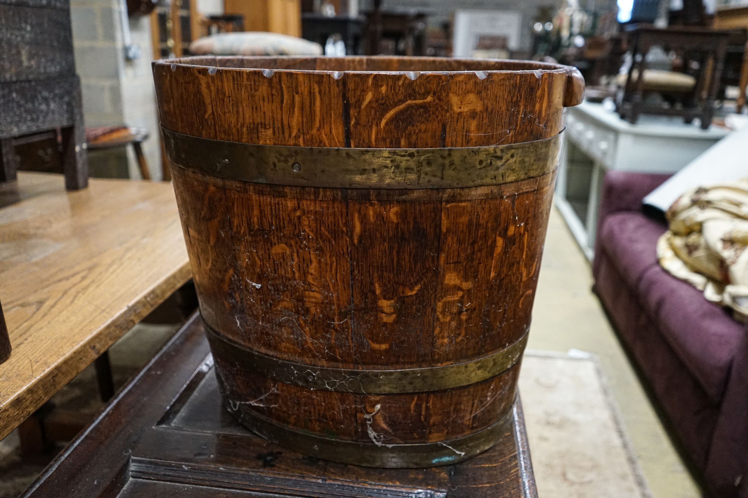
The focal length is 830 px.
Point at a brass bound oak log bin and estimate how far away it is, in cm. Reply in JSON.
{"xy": [366, 242], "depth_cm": 70.3}
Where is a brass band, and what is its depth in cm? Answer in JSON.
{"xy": [365, 164], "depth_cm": 67.8}
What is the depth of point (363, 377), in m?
0.753
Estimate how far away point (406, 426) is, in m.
0.779
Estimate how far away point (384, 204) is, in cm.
69.0
